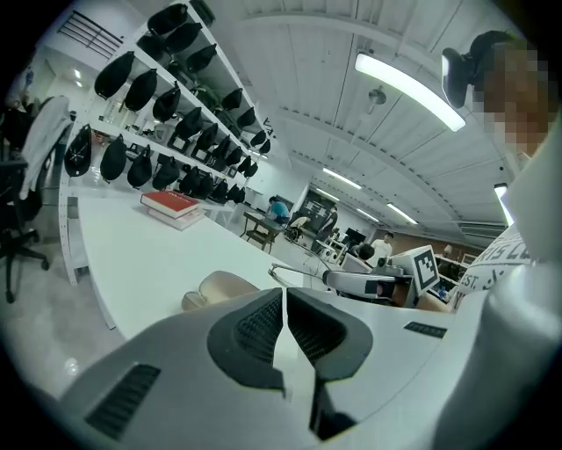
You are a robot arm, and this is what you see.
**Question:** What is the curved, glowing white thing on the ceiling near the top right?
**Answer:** It is a ceiling light.

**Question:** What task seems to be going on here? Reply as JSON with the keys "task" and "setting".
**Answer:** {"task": "using a gripper at a white table, perhaps to handle the items on it", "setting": "a large indoor workspace with shelves and people in the background"}

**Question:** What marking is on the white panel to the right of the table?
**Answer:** It has a black and white square marker pattern, like a fiducial tag.

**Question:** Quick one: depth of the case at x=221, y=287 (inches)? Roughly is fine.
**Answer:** 11 inches

